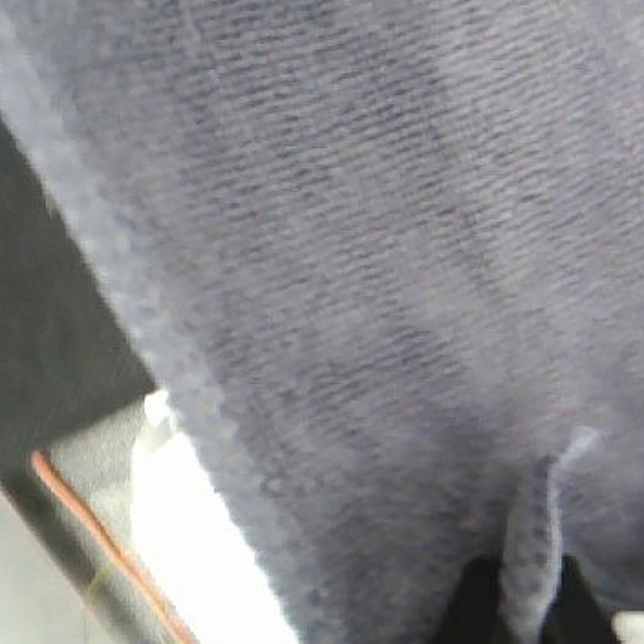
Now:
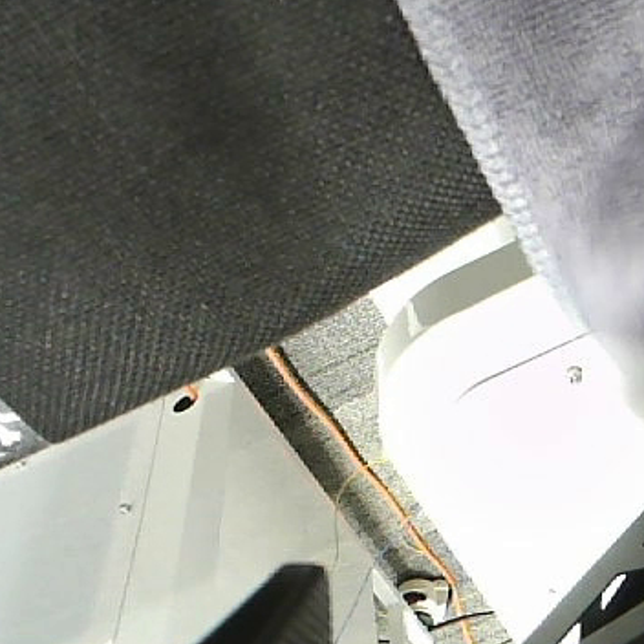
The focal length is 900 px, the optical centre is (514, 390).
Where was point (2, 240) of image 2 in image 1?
out of view
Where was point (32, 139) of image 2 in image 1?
out of view
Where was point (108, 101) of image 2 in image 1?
out of view
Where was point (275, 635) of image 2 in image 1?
on the gripper
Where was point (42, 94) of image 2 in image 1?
out of view
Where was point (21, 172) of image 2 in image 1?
out of view
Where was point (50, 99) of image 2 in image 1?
out of view
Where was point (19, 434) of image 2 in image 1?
out of view
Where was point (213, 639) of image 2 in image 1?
on the gripper
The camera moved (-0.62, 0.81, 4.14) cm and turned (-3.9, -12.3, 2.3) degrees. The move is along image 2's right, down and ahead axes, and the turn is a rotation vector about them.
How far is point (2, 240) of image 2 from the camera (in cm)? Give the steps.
Same point in image 1: out of view, so can't triangulate
Estimated depth ≈ 16.3 cm
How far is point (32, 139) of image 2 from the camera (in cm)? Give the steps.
Same point in image 1: out of view, so can't triangulate
Estimated depth ≈ 15.3 cm
